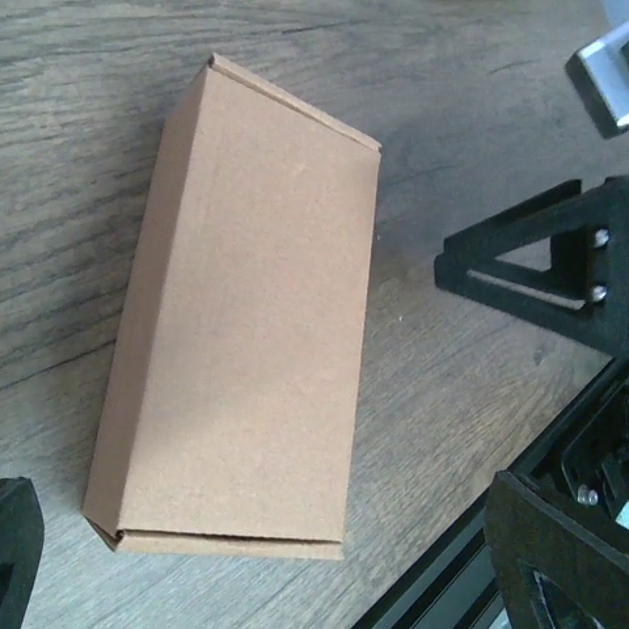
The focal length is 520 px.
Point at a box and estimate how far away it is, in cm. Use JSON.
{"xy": [222, 455], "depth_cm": 17.8}
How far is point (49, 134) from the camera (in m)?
0.216
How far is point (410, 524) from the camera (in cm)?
28.3
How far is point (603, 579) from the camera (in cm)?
6.4
